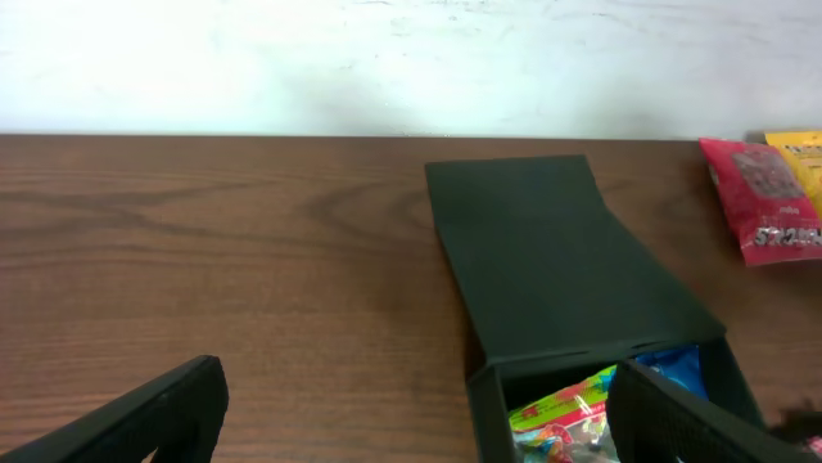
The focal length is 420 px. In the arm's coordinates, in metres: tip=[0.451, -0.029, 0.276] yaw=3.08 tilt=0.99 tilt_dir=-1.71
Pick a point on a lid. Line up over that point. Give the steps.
Lid: pixel (569, 290)
Spot straight below the gripper: (373, 447)
Error right in the image: about 0.162 m
Error up in the image: about 0.121 m
Image right, in the arm's axes = (cos(yaw), sin(yaw)) = (cos(3.08), sin(3.08)) = (-0.998, 0.062)
Image up, in the arm's axes = (-sin(yaw), cos(yaw)) = (-0.062, -0.998)
Move = error right * image right + error up * image up = 0.162 * (-0.998, 0.062) + 0.121 * (-0.062, -0.998) = (-0.169, -0.111) m
New position = tip + move = (0.451, -0.029) + (-0.169, -0.111) = (0.282, -0.140) m
Distance to move = sqrt((-0.169)^2 + (-0.111)^2) = 0.202 m
Lined up already (within 0.02 m)? 0.202 >= 0.02, so no
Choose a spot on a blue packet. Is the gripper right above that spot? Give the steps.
Blue packet: pixel (674, 362)
Spot straight below the gripper: (373, 447)
Error right in the image: about 0.248 m
Error up in the image: about 0.064 m
Image right, in the arm's axes = (cos(yaw), sin(yaw)) = (cos(3.08), sin(3.08)) = (-0.998, 0.062)
Image up, in the arm's axes = (-sin(yaw), cos(yaw)) = (-0.062, -0.998)
Move = error right * image right + error up * image up = 0.248 * (-0.998, 0.062) + 0.064 * (-0.062, -0.998) = (-0.251, -0.048) m
New position = tip + move = (0.451, -0.029) + (-0.251, -0.048) = (0.200, -0.077) m
Distance to move = sqrt((-0.251)^2 + (-0.048)^2) = 0.256 m
Lined up (within 0.02 m)? 0.256 >= 0.02, so no
